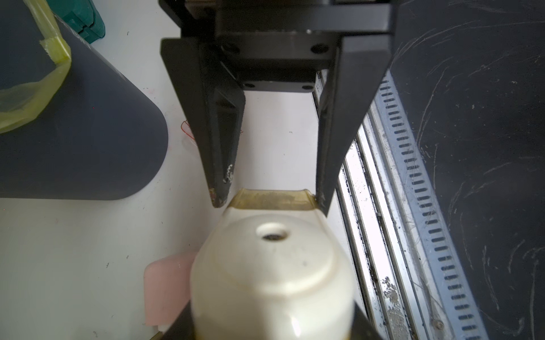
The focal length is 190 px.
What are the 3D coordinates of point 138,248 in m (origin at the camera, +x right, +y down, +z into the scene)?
(-0.220, 0.122, 0.313)

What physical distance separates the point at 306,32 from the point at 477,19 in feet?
1.515

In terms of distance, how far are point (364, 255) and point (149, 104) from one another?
1.323 feet

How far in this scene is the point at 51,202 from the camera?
35.1 cm

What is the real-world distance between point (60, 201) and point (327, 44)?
0.505 metres

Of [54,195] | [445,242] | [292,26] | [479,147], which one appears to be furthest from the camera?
[479,147]

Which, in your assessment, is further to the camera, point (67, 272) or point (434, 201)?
point (67, 272)

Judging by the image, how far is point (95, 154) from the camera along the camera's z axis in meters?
0.224

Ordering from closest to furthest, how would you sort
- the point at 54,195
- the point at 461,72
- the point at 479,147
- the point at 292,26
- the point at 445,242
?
1. the point at 292,26
2. the point at 54,195
3. the point at 445,242
4. the point at 479,147
5. the point at 461,72

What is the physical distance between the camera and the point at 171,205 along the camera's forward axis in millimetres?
321

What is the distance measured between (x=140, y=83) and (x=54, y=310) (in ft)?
1.295

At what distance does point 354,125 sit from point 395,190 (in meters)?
0.253

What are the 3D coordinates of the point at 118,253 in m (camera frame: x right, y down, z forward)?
(-0.256, 0.131, 0.315)

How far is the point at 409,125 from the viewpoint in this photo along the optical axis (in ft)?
0.990

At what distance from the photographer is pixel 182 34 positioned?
8.7 cm

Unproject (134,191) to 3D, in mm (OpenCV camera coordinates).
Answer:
(-238, 36, 328)

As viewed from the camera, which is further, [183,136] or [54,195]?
[183,136]

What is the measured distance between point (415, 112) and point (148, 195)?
18.24 inches

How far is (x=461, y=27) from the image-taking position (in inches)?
12.84

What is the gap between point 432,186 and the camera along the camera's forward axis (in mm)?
279

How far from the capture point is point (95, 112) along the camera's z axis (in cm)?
20.9

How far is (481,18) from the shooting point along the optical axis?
0.325m

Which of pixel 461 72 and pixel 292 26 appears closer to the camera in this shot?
pixel 292 26
